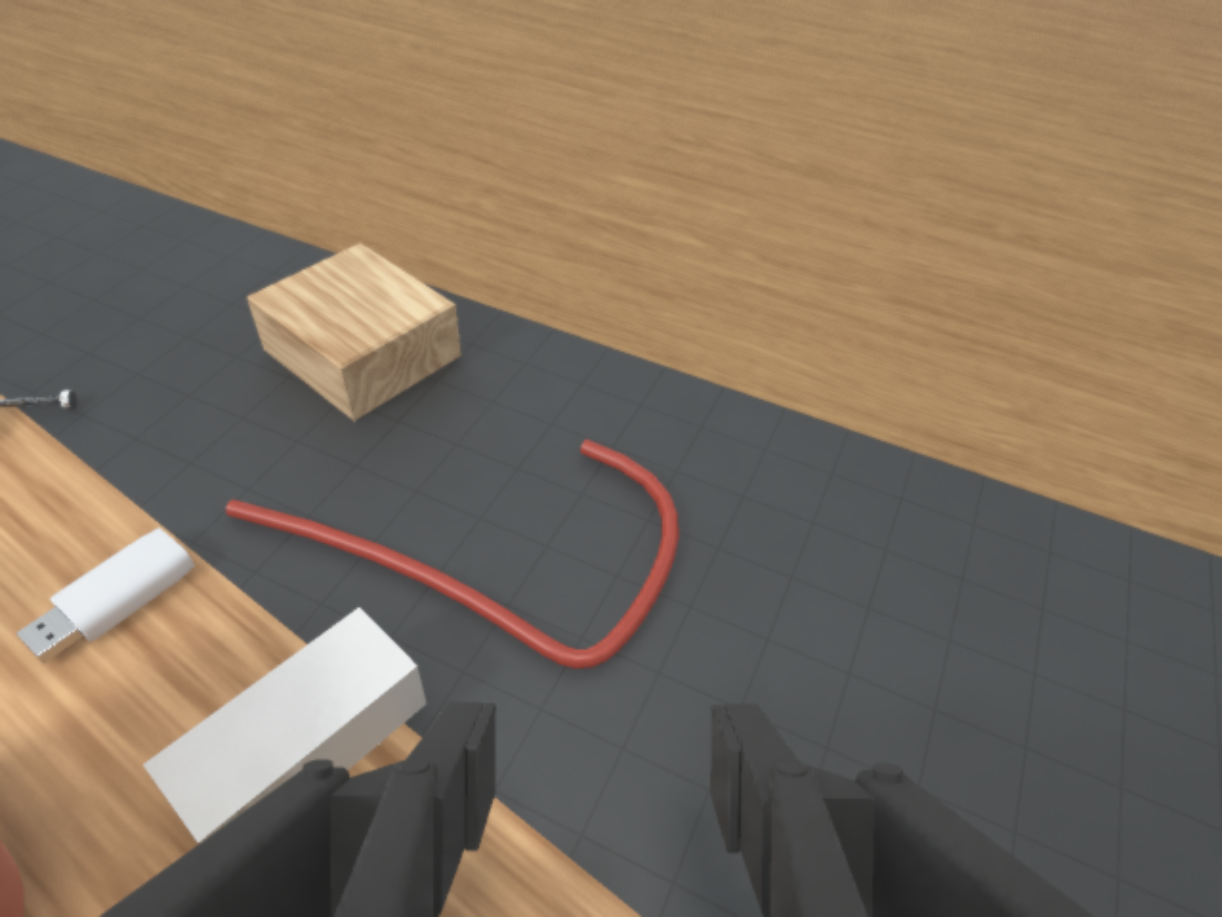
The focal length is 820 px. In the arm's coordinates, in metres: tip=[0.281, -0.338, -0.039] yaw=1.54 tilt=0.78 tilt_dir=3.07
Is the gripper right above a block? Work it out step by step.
Block: at (291, 725)
Spot straight below the gripper: (593, 846)
Error right in the image ≈ -0.078 m
Error up in the image ≈ 0.021 m
Image right, in the arm's axes = (cos(yaw), sin(yaw)) = (cos(1.54), sin(1.54)) = (0.031, 1.000)
Image up, in the arm's axes = (-sin(yaw), cos(yaw)) = (-1.000, 0.031)
Move = error right × image right + error up × image up = -0.078 × (0.031, 1.000) + 0.021 × (-1.000, 0.031) = (-0.023, -0.077) m
Goal = tip + move = (0.281, -0.338) + (-0.023, -0.077) = (0.258, -0.415) m
Length of the move = √((-0.023)² + (-0.077)²) = 0.080 m
Lined up (within 0.02 m)? 0.080 ≥ 0.02, so no
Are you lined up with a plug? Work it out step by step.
Plug: at (107, 595)
Spot straight below the gripper: (593, 846)
Error right in the image ≈ -0.146 m
Error up in the image ≈ 0.065 m
Image right, in the arm's axes = (cos(yaw), sin(yaw)) = (cos(1.54), sin(1.54)) = (0.031, 1.000)
Image up, in the arm's axes = (-sin(yaw), cos(yaw)) = (-1.000, 0.031)
Move = error right × image right + error up × image up = -0.146 × (0.031, 1.000) + 0.065 × (-1.000, 0.031) = (-0.070, -0.144) m
Goal = tip + move = (0.281, -0.338) + (-0.070, -0.144) = (0.211, -0.482) m
Length of the move = √((-0.070)² + (-0.144)²) = 0.160 m
Lined up (within 0.02 m)? 0.160 ≥ 0.02, so no
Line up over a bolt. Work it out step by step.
Bolt: at (65, 400)
Spot straight below the gripper: (593, 846)
Error right in the image ≈ -0.198 m
Error up in the image ≈ 0.151 m
Image right, in the arm's axes = (cos(yaw), sin(yaw)) = (cos(1.54), sin(1.54)) = (0.031, 1.000)
Image up, in the arm's axes = (-sin(yaw), cos(yaw)) = (-1.000, 0.031)
Move = error right × image right + error up × image up = -0.198 × (0.031, 1.000) + 0.151 × (-1.000, 0.031) = (-0.157, -0.193) m
Goal = tip + move = (0.281, -0.338) + (-0.157, -0.193) = (0.124, -0.531) m
Length of the move = √((-0.157)² + (-0.193)²) = 0.249 m
Lined up before moving (within 0.02 m)? 0.249 ≥ 0.02, so no
